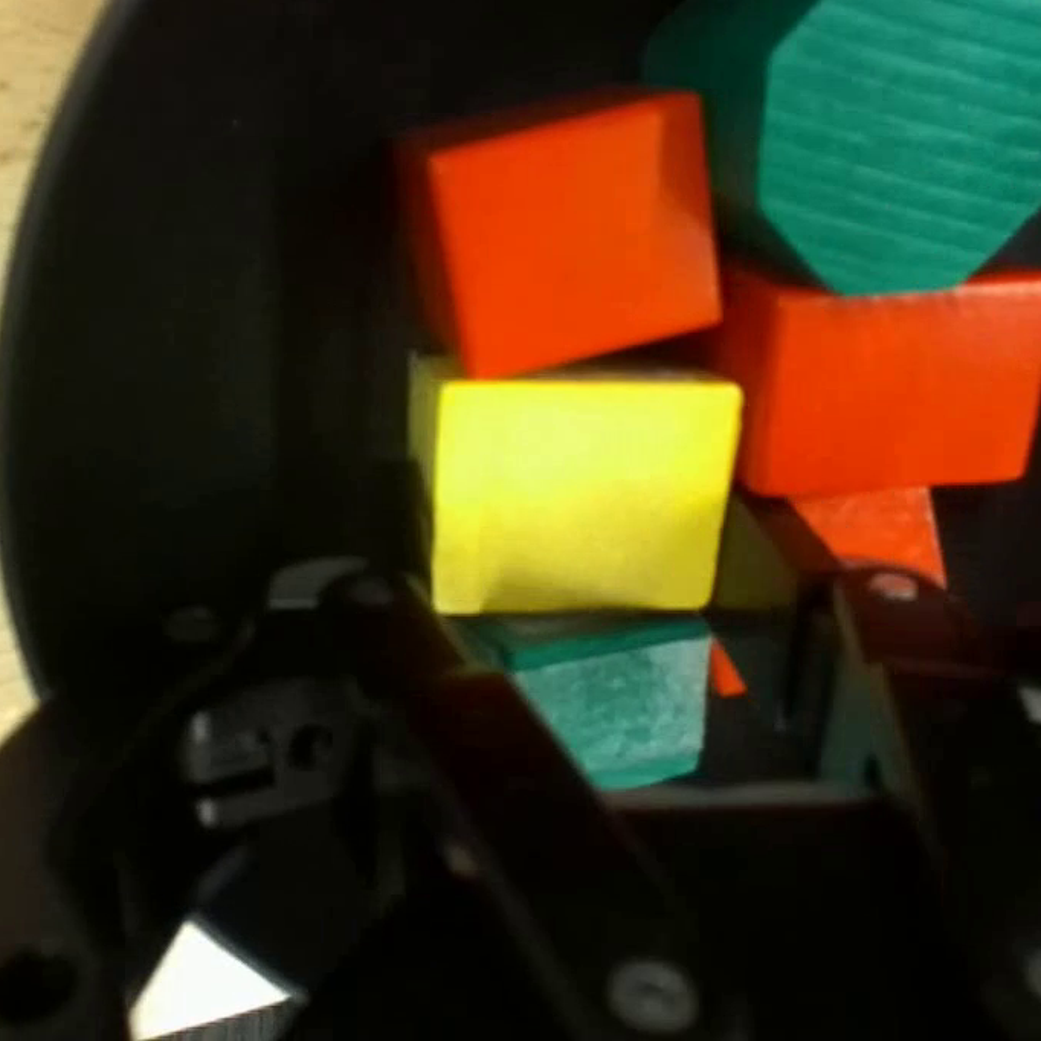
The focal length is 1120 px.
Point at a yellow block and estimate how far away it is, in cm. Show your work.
Location: (583, 493)
Edges: (430, 492), (729, 495)
Apparent span = √((729 − 430)² + (495 − 492)²) = 299 px
True span ≈ 3.8 cm
Distance from the camera = focal length × true span / apparent span = 1120 × 3.8 / 299 = 14.2 cm
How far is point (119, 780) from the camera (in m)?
0.09
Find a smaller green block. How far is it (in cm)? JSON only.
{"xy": [620, 712], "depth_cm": 14.3}
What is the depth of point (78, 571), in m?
0.12
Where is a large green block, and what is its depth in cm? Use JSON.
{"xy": [910, 124], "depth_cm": 11.6}
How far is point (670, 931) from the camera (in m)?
0.07
